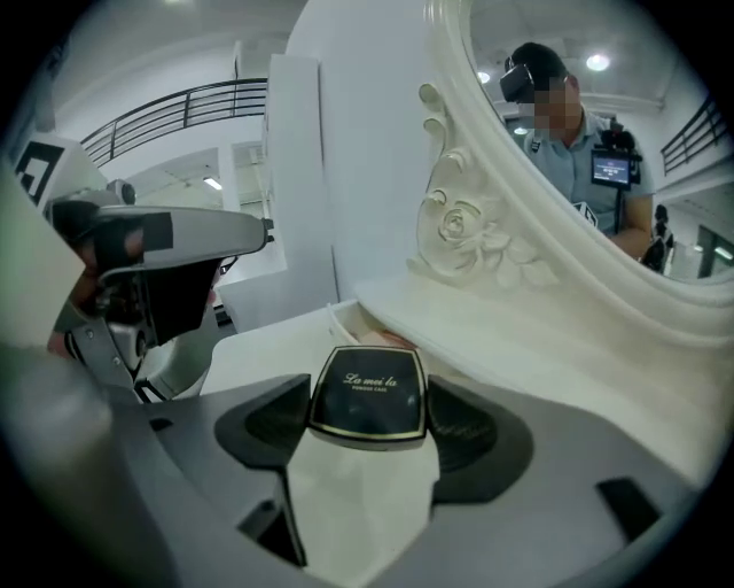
From the camera's point of view, which is nearer: the surface at x=232, y=247 or the surface at x=229, y=377? Format: JSON
=> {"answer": "surface at x=232, y=247"}
From the camera's point of view, which is nearer: the surface at x=377, y=392 or the surface at x=493, y=153? Format: JSON
=> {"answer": "surface at x=377, y=392"}
From the camera's point of view, which is nearer: the surface at x=483, y=294 or the surface at x=493, y=170? Format: JSON
=> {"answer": "surface at x=493, y=170"}
How far off is the surface at x=469, y=295 from whoever took this picture? [centimetres] Format: JSON
=> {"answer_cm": 22.3}
I want to know how far the surface at x=229, y=377 is from the surface at x=377, y=392. [centimetres] Format: JSON
=> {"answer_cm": 25.9}
